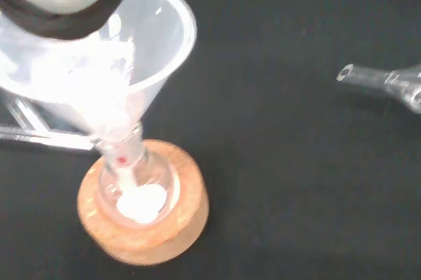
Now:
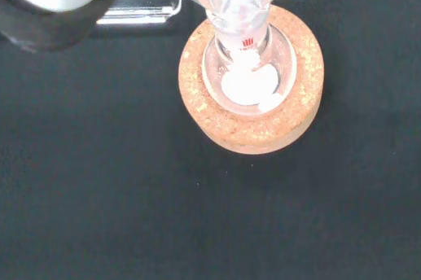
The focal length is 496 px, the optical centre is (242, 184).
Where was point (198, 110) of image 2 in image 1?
[88, 215]
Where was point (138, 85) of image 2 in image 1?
[54, 193]
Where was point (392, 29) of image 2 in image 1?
[272, 181]
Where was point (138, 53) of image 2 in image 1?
[62, 168]
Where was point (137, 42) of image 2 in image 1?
[64, 160]
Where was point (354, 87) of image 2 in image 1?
[233, 222]
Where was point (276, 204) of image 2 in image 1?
out of view
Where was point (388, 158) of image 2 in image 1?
out of view
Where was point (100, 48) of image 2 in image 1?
[32, 160]
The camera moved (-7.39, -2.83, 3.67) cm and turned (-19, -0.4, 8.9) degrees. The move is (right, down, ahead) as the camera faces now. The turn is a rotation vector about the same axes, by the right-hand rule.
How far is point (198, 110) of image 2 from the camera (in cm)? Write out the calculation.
In image 1: (88, 215)
Lens distortion: small
With the camera's turn undone = (88, 215) rotated by (19, 0.4, -8.9) degrees = (81, 72)
Disparity in x = 81 − 198 = -117 px
Pixels from centre = 81 − 242 = -161 px
Depth = (focal length × move right − pixels from centre × move ahead) ÷ disparity = (496 × (-7.39) − (-161) × 3.67) ÷ (-117) = (-3665.44 − (-590.87)) ÷ (-117) = -3074.57 ÷ (-117) = 26.3 cm
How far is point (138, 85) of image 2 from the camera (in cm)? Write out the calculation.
In image 1: (54, 193)
Lens distortion: small
With the camera's turn undone = (54, 193) rotated by (19, 0.4, -8.9) degrees = (41, 55)
Disparity in x = 41 − 138 = -97 px
Pixels from centre = 41 − 242 = -201 px
Depth = (focal length × move right − pixels from centre × move ahead) ÷ disparity = (496 × (-7.39) − (-201) × 3.67) ÷ (-97) = (-3665.44 − (-737.67)) ÷ (-97) = -2927.77 ÷ (-97) = 30.2 cm
